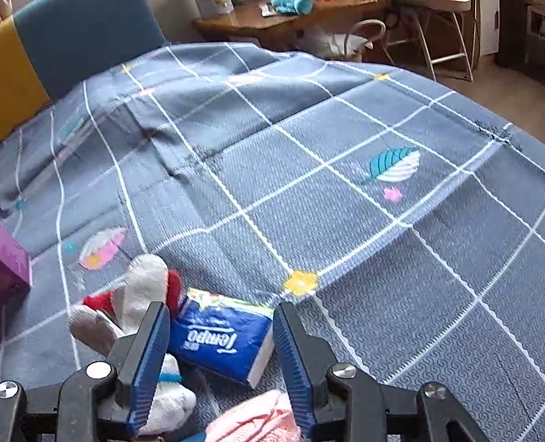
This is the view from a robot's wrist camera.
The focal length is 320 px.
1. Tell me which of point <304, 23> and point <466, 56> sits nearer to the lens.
Point <304, 23>.
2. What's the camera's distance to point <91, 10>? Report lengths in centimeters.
Approx. 63.0 cm.
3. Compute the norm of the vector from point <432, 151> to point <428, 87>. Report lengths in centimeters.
Approx. 16.6 cm.
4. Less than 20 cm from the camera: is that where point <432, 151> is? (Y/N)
N.
